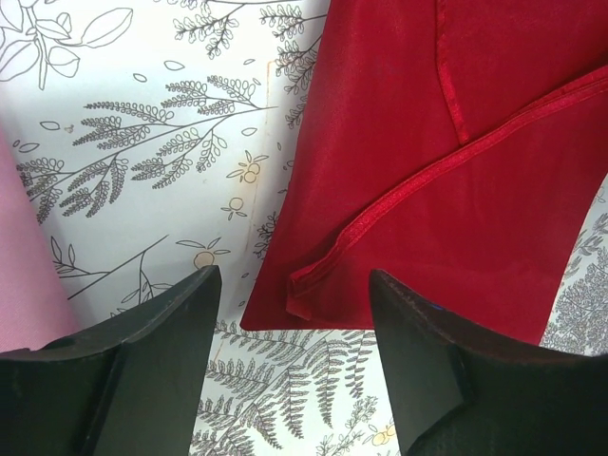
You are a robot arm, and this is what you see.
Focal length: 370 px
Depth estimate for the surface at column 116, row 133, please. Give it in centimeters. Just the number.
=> 13.4
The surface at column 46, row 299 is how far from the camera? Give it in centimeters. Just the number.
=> 13.0
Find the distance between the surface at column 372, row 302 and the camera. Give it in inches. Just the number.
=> 5.6
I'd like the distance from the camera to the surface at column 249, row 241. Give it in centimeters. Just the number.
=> 16.5
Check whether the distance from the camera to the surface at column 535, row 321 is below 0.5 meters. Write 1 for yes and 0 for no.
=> 1
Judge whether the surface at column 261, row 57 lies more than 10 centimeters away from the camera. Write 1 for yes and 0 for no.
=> 1
